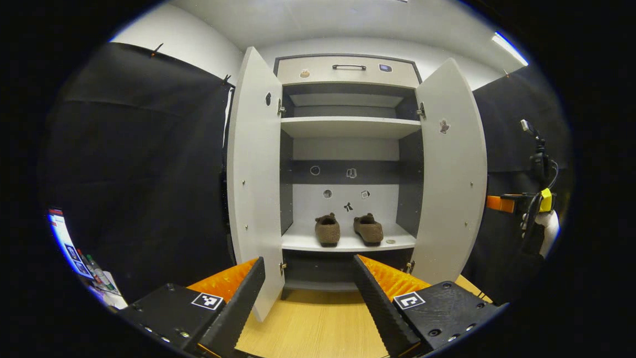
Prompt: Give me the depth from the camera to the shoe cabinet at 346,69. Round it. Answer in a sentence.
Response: The shoe cabinet at 346,69 is at a depth of 47 cm.

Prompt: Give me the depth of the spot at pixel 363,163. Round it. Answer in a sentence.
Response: The spot at pixel 363,163 is at a depth of 76 cm.

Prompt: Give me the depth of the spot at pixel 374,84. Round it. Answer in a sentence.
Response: The spot at pixel 374,84 is at a depth of 47 cm.

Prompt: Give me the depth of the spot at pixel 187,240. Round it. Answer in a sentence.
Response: The spot at pixel 187,240 is at a depth of 73 cm.

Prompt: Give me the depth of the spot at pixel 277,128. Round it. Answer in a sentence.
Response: The spot at pixel 277,128 is at a depth of 48 cm.

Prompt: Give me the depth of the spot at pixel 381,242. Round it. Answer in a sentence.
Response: The spot at pixel 381,242 is at a depth of 53 cm.

